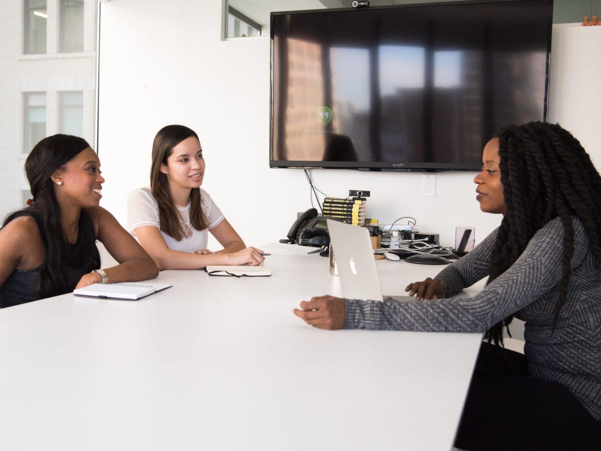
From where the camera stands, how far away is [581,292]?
1.45 metres

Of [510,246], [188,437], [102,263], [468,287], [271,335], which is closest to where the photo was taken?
[188,437]

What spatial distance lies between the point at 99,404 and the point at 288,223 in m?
3.16

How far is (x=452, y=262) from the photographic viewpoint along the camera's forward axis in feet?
7.29

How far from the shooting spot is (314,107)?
12.7 feet

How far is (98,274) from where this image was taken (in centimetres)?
187

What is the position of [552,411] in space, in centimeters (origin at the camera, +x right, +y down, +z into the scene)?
(56, 41, 139)

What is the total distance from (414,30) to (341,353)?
2914 mm

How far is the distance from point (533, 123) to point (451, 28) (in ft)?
7.18

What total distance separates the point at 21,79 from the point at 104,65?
2.04ft

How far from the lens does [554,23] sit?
3549mm

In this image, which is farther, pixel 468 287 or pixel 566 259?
pixel 468 287

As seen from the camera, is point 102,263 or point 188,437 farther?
point 102,263

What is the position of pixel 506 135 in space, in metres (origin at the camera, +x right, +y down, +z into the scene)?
(0.55, -0.24, 1.65)

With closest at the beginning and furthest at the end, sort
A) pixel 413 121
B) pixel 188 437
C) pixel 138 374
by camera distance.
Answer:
pixel 188 437, pixel 138 374, pixel 413 121

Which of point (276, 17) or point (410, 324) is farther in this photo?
point (276, 17)

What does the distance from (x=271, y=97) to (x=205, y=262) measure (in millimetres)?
1888

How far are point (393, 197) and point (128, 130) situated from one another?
1.93 meters

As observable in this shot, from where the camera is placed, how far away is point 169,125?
8.86ft

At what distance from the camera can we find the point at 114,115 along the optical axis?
4306mm

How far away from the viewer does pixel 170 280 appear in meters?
2.05

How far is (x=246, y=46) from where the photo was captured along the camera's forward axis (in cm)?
400

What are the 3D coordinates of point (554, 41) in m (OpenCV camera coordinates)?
(1.43, -1.04, 3.52)
